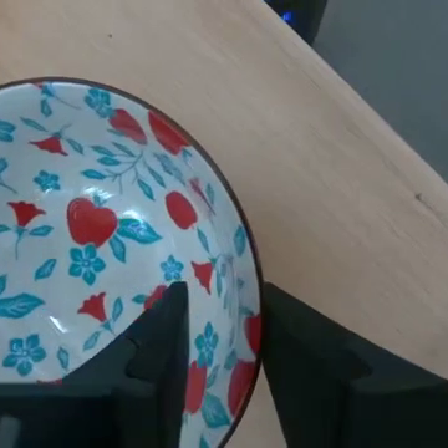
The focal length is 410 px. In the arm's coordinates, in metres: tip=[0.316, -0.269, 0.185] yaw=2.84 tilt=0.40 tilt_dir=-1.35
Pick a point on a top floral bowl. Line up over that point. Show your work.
Top floral bowl: pixel (64, 207)
Where the gripper would land: (227, 287)
Error right in the picture ≈ -0.059 m
Error up in the picture ≈ 0.025 m
Picture right, in the arm's axes = (cos(yaw), sin(yaw)) = (cos(2.84), sin(2.84)) = (-0.955, 0.297)
Picture up, in the arm's axes = (-sin(yaw), cos(yaw)) = (-0.297, -0.955)
Move = error right × picture right + error up × picture up = -0.059 × (-0.955, 0.297) + 0.025 × (-0.297, -0.955) = (0.049, -0.041) m
Goal = tip + move = (0.316, -0.269) + (0.049, -0.041) = (0.365, -0.310) m
Distance to move = √(0.049² + (-0.041)²) = 0.064 m
Already lined up (within 0.02 m)? 0.064 ≥ 0.02, so no
